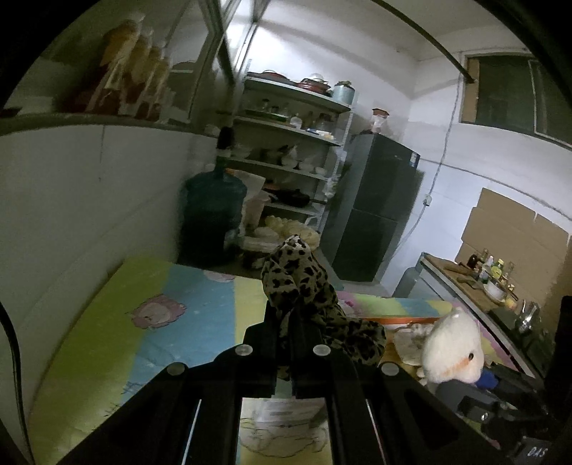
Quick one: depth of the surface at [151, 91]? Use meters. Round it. 0.3 meters.
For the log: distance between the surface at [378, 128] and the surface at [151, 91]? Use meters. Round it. 2.2 meters.
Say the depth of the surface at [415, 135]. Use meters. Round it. 1.9 meters.
